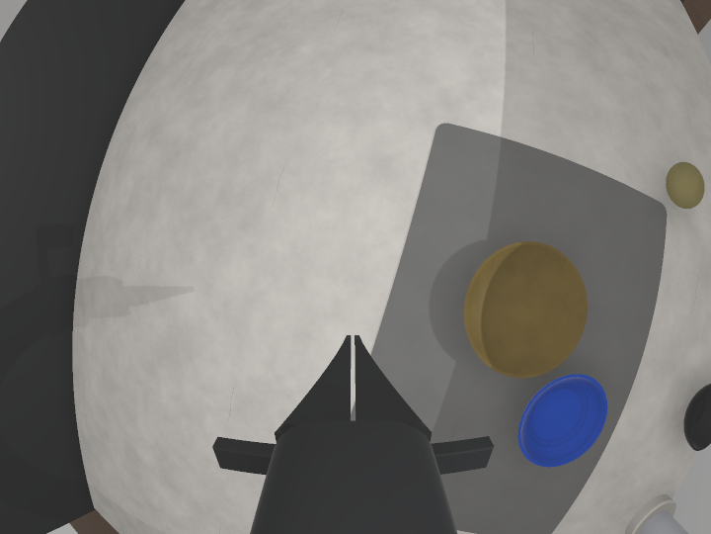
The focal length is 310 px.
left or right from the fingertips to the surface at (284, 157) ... left
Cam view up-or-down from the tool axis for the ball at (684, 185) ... up
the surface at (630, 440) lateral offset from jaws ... right: 33.9 cm
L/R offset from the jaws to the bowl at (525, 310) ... right: 17.2 cm
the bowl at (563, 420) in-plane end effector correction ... right: 22.6 cm; down: 14.0 cm
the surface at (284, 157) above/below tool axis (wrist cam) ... up: 12.9 cm
